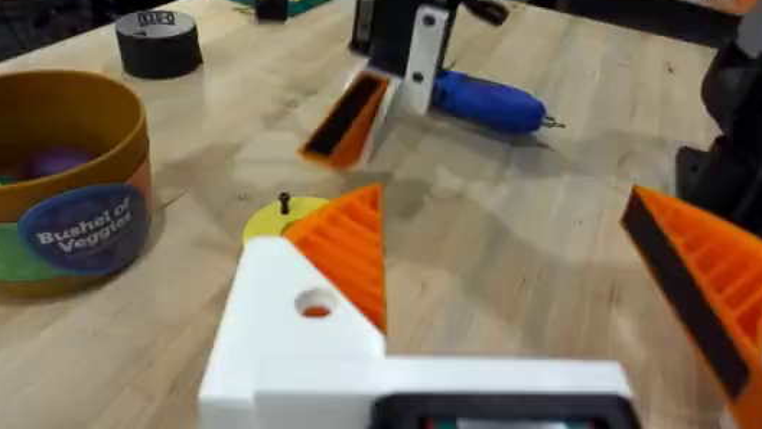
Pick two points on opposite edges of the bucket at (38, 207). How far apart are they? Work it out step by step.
Actual size: about 15.8 cm
Opposite edges: (38, 71), (38, 295)
Apparent size = 295 - 71 = 224 px
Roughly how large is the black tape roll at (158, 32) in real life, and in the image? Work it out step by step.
Actual size: about 8.3 cm
Opposite edges: (119, 51), (196, 37)
Apparent size = sqrt((196 - 119)^2 + (51 - 37)^2) = 78 px
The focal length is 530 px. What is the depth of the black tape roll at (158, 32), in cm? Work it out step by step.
Depth = focal length * actual size / apparent size = 530 * 8.3 / 78 = 56.4 cm
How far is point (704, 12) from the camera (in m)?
1.721
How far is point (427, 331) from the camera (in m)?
0.346
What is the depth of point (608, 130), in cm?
59.4
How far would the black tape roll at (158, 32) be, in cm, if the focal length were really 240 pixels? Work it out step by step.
Depth = focal length * actual size / apparent size = 240 * 8.3 / 78 = 25.5 cm
